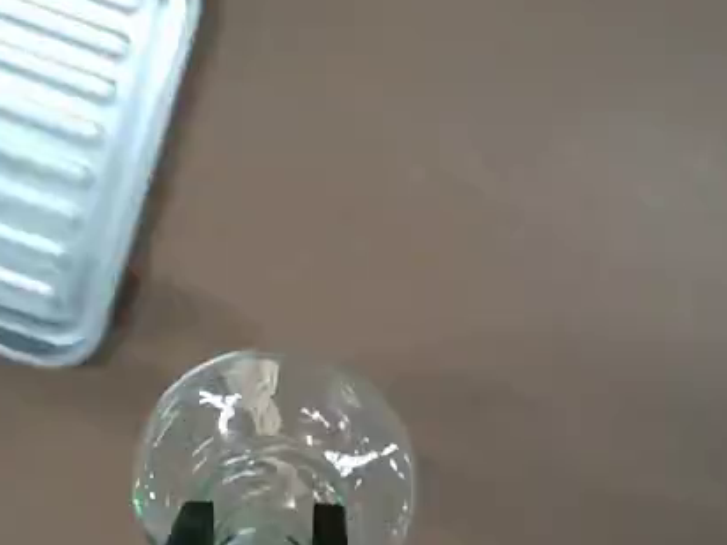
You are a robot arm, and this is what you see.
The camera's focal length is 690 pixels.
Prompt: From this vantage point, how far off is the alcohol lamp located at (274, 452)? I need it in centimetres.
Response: Roughly 18.3 centimeters

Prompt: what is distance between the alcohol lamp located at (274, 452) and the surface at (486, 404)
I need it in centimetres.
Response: Roughly 17.6 centimeters

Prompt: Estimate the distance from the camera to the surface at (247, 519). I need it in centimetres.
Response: Roughly 14.3 centimeters

